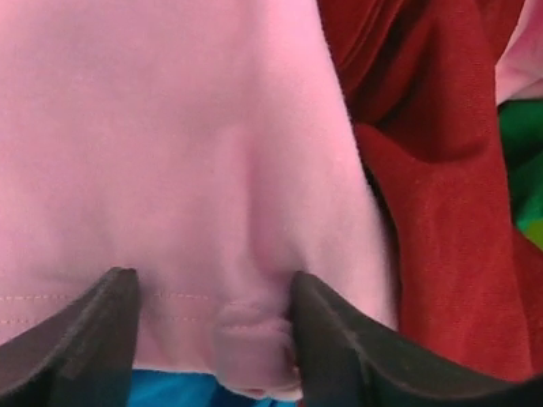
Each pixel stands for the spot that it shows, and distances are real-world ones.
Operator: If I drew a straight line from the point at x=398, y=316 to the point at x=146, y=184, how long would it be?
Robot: About 78mm.
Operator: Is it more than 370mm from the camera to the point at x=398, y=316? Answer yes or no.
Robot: No.
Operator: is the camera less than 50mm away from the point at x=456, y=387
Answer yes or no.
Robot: No.
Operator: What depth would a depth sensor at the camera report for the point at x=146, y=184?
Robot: About 138mm.
